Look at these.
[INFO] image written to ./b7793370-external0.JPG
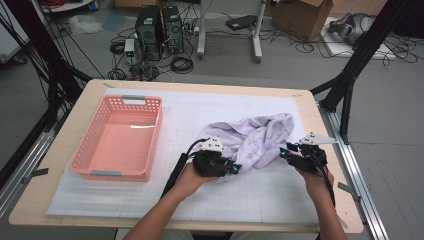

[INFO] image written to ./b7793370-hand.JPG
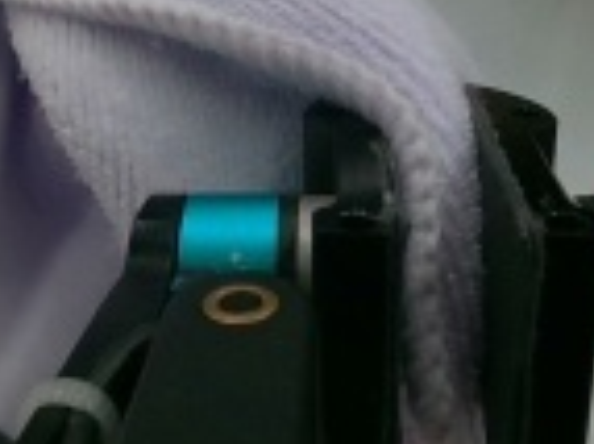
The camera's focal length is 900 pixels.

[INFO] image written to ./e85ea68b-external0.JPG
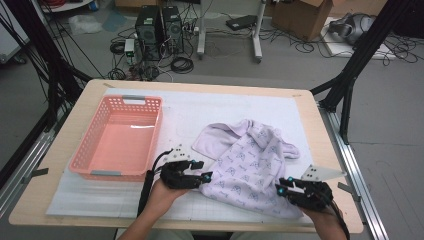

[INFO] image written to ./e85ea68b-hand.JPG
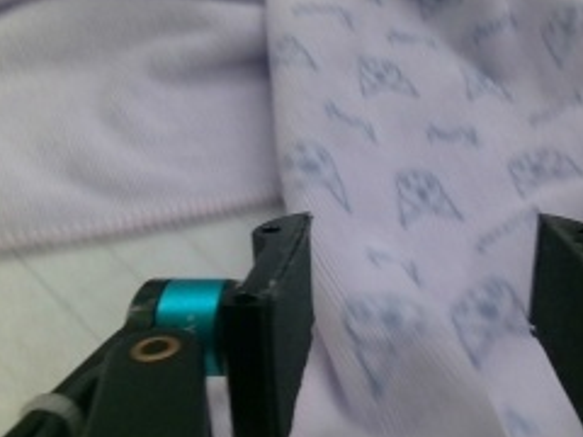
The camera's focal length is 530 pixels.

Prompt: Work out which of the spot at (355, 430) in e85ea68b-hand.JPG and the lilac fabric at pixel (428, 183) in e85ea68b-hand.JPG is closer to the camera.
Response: The spot at (355, 430) in e85ea68b-hand.JPG

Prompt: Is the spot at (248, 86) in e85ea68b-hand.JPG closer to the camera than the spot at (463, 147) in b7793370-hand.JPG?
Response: No

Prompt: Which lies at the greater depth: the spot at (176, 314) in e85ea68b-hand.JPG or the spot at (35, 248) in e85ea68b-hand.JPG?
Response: The spot at (35, 248) in e85ea68b-hand.JPG

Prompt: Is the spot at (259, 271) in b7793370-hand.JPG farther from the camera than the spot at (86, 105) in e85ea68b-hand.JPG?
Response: No

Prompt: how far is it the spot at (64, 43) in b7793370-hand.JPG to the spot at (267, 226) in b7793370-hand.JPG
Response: 2.1 inches

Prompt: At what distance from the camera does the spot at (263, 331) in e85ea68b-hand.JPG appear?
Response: 2.9 inches

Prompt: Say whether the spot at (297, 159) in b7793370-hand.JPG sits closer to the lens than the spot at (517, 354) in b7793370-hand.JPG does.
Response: No

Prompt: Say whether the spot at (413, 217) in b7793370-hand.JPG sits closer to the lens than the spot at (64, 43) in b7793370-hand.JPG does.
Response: Yes

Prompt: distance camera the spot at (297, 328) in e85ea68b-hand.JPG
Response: 3.5 inches

